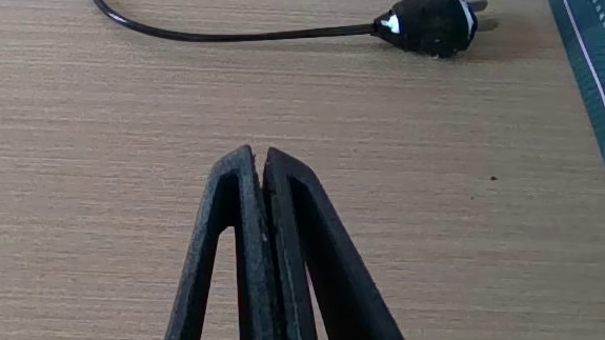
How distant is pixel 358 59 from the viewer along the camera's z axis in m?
0.32

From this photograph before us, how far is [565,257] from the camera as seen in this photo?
281 mm

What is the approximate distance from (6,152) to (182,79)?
8.2 cm

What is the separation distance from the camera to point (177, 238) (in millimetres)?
259

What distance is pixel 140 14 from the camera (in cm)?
31.9

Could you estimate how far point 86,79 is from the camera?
0.963ft

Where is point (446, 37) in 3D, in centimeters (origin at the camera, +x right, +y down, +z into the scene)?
(6.3, -5.9, 31.9)

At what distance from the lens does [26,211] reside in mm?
255

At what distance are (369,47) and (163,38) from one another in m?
0.10

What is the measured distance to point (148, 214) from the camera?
26.2 centimetres

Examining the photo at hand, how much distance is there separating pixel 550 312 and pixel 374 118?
10.4 cm

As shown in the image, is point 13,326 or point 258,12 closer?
point 13,326

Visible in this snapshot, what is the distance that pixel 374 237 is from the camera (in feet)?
0.90

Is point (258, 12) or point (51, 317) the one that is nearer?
point (51, 317)

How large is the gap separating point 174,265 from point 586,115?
0.20 metres

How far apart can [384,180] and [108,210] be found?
0.11 m

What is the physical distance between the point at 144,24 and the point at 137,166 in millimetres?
80

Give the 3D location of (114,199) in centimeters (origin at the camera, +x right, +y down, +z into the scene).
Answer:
(-7.5, 1.2, 26.4)

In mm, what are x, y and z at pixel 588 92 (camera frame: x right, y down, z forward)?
(125, -34, 324)

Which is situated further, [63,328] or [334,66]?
[334,66]

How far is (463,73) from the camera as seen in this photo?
1.072ft
